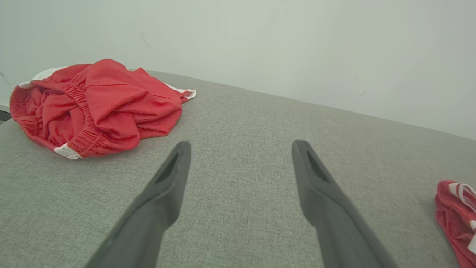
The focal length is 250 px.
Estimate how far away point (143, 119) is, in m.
0.29
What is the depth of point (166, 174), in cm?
9.0
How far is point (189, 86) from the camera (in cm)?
45.6
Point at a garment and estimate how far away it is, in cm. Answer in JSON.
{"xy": [88, 108], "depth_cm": 27.7}
